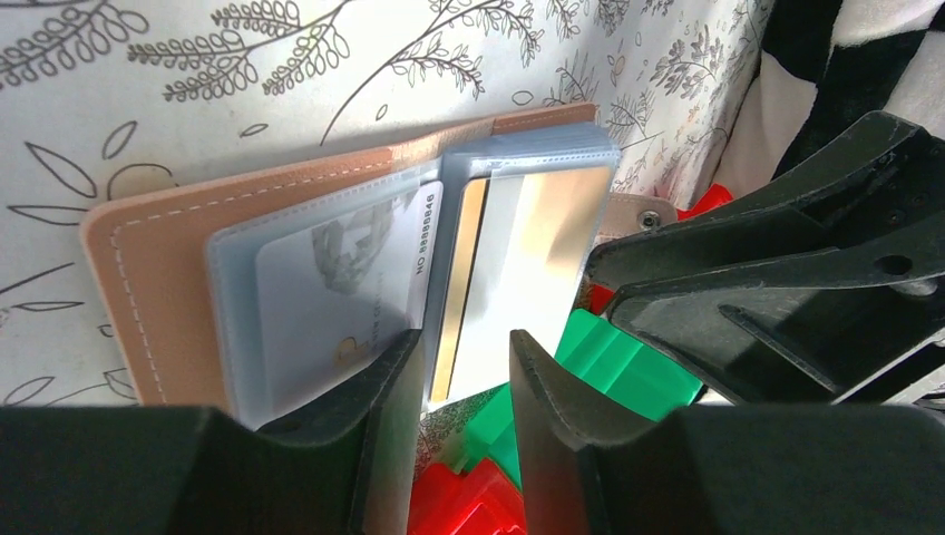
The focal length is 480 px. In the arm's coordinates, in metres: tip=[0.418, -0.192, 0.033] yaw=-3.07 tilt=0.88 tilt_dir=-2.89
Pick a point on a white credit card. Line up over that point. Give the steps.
White credit card: pixel (342, 273)
Where the gripper would land: (453, 323)
Gap right in the picture ≈ -0.028 m
Gap up in the picture ≈ 0.034 m
Picture right, in the arm's axes = (cos(yaw), sin(yaw)) = (cos(-3.07), sin(-3.07)) = (-0.997, -0.072)
Picture up, in the arm's axes = (-sin(yaw), cos(yaw)) = (0.072, -0.997)
Move = gap right · picture right + gap up · picture up = -0.028 · (-0.997, -0.072) + 0.034 · (0.072, -0.997) = (0.030, -0.032) m
Goal = tip + move = (0.418, -0.192) + (0.030, -0.032) = (0.448, -0.224) m
Length of the move = √(0.030² + (-0.032)²) = 0.044 m
Lined up already (within 0.02 m)? 0.044 ≥ 0.02, so no
